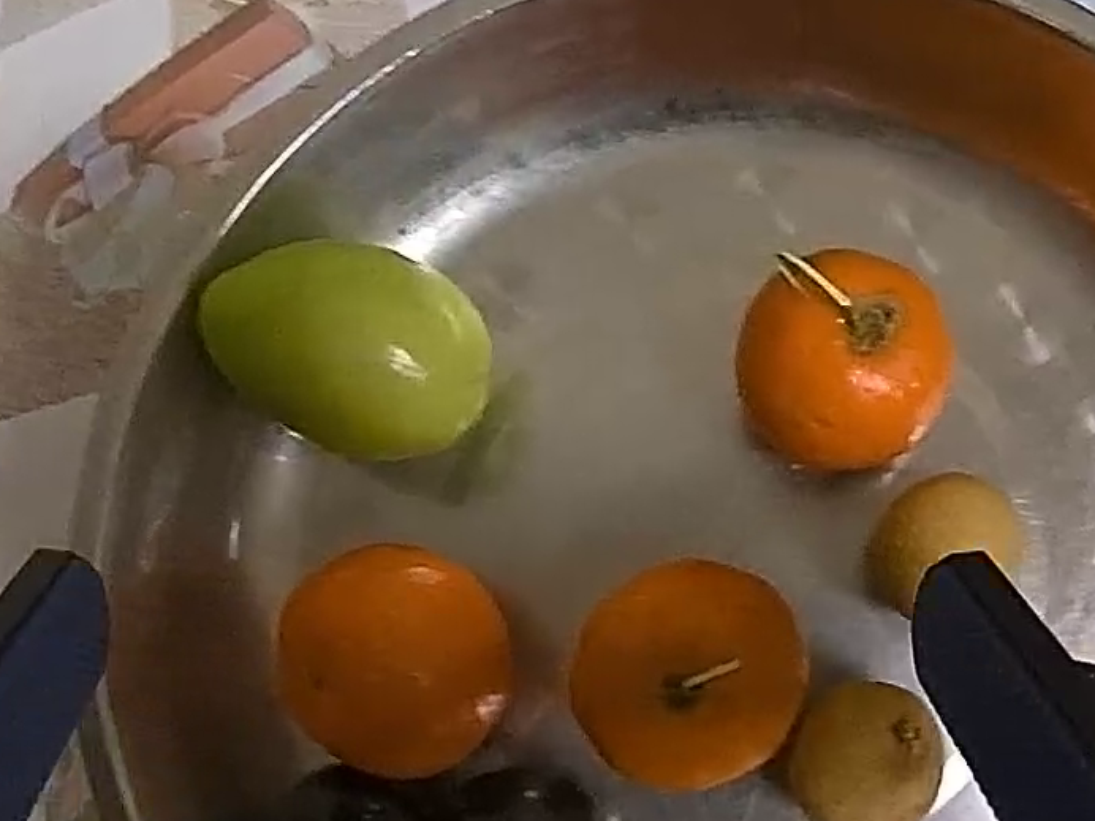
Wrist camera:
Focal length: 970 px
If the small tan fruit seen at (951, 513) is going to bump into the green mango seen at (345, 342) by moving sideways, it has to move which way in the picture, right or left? left
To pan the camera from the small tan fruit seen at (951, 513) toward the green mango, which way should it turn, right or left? left
